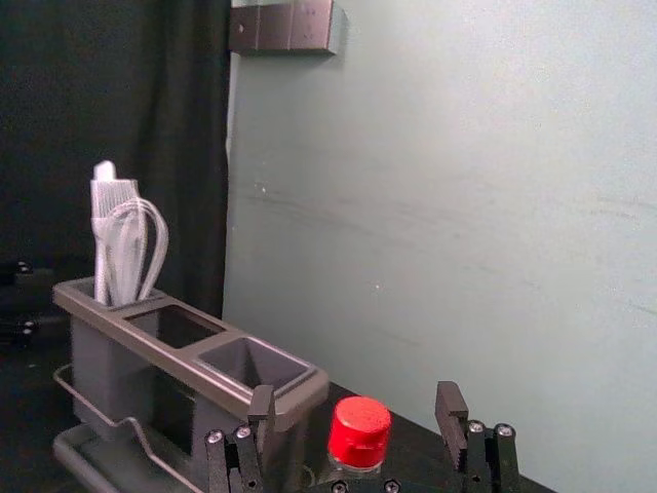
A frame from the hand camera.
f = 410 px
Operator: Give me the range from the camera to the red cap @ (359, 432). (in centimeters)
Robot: The red cap @ (359, 432) sits about 19.8 centimeters away.
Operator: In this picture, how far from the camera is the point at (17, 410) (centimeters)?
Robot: It's 40.1 centimeters away.
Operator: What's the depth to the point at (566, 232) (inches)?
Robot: Estimated at 24.6 inches.
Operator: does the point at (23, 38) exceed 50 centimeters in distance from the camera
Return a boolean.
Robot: True
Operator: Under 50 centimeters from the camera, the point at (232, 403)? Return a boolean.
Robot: True
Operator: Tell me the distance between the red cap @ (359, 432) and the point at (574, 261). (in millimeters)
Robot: Estimated: 567 millimeters.
